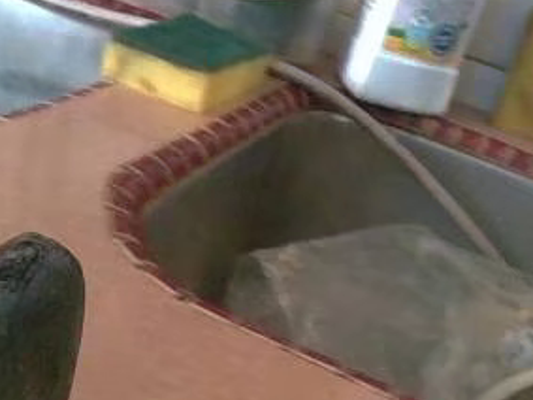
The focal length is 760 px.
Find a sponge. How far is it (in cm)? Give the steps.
Position in the image: (191, 63)
Endpoints: (120, 34), (256, 88)
Apparent span = √((256 − 120)² + (88 − 34)²) = 146 px
Real span ≈ 8.8 cm
Distance from the camera = focal length × real span ÷ apparent span = 760 × 8.8 ÷ 146 = 45.8 cm
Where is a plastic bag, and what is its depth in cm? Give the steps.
Position in the image: (407, 308)
Endpoints: (275, 247), (531, 367)
Apparent span = √((531 − 275)² + (367 − 247)²) = 283 px
Real span ≈ 17.4 cm
Distance from the camera = focal length × real span ÷ apparent span = 760 × 17.4 ÷ 283 = 46.7 cm
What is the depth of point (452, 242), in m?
0.52
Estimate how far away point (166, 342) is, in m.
0.23
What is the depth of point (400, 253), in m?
0.47
